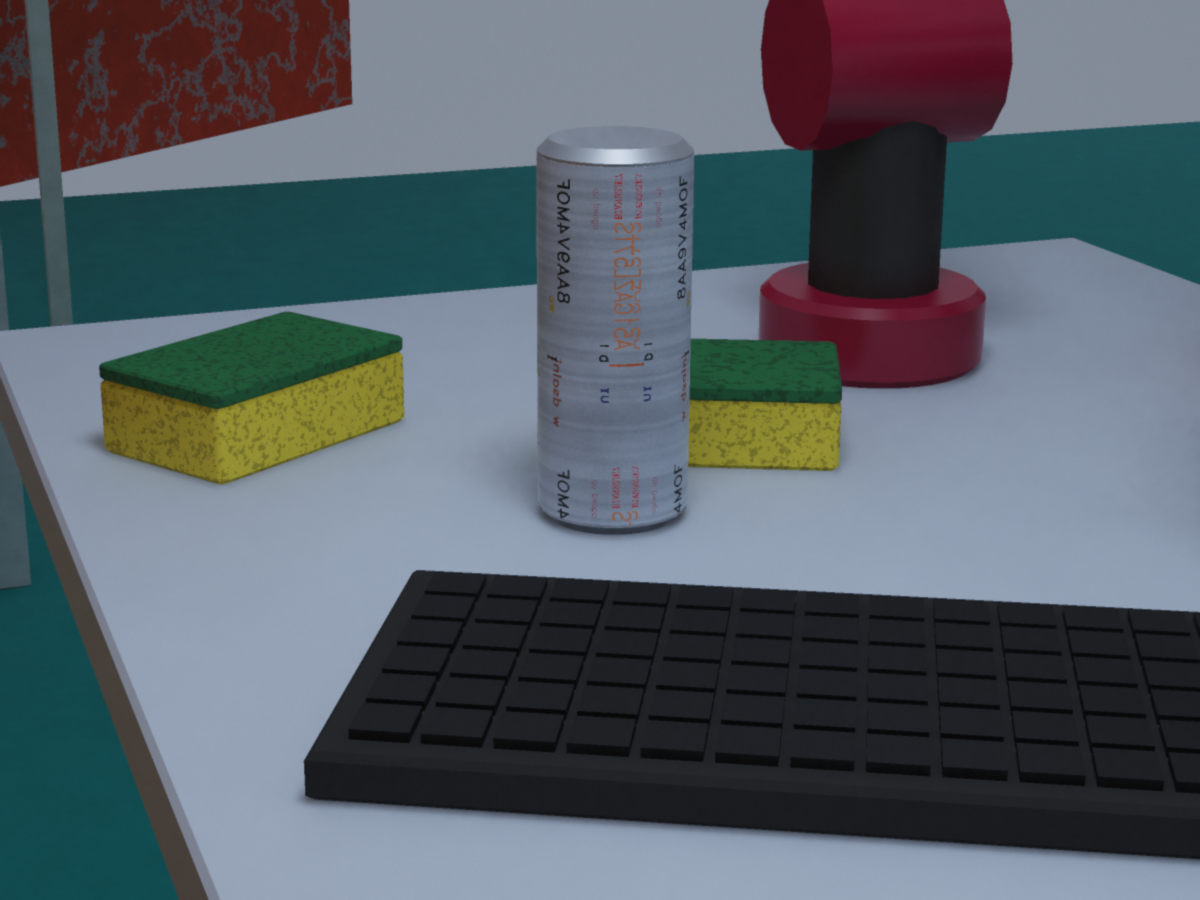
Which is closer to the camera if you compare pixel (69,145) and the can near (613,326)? The can near (613,326).
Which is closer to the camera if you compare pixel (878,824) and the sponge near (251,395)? Pixel (878,824).
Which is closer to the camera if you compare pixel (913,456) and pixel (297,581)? Pixel (297,581).
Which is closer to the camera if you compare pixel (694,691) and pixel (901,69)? Pixel (694,691).
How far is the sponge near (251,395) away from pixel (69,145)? It comes to 4.681 meters.
